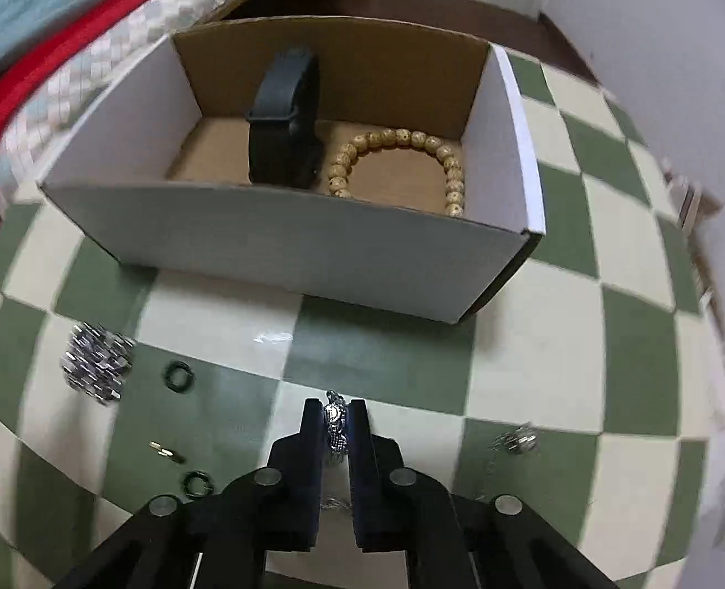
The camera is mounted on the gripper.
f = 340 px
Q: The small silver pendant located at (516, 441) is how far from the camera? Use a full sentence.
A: The camera is separated from the small silver pendant located at (516, 441) by 12.3 cm.
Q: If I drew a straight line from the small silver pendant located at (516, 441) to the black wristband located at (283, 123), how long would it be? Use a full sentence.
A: The small silver pendant located at (516, 441) and the black wristband located at (283, 123) are 16.4 cm apart.
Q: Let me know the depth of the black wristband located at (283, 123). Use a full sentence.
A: From where the picture was taken, the black wristband located at (283, 123) is about 12.8 cm away.
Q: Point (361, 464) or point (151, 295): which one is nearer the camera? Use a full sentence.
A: Comparing point (361, 464) and point (151, 295), the smaller distance from the camera belongs to point (361, 464).
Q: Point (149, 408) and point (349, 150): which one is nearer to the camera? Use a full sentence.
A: In this photo, of point (149, 408) and point (349, 150), the one closer to the camera is point (149, 408).
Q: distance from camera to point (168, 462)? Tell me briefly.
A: The range from the camera to point (168, 462) is 11.3 cm.
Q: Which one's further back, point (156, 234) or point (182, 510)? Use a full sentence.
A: As for point (156, 234) and point (182, 510), the farther away is point (156, 234).
